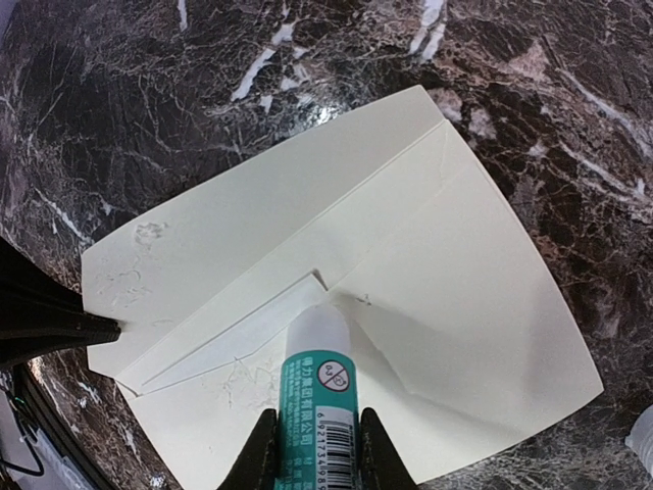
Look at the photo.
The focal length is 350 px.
Q1. The point at [271, 424] vs the point at [282, 141], which is nearer the lens?
A1. The point at [271, 424].

Q2. Say whether the point at [425, 437] is located less than 22 cm from the camera that shot this. Return a boolean.
A2. True

Q3. Length of the straight line joining the point at [279, 109] and the point at [425, 437]? Use cm. A rough figure will do.
A3. 13 cm.

Q4. Which is nearer to the camera, would you say: the point at [563, 423] or the point at [137, 322]?
A4. The point at [563, 423].

Q5. How far away from the viewer does the point at [239, 80] sit? Use cm. A rough figure will do.
A5. 13 cm.

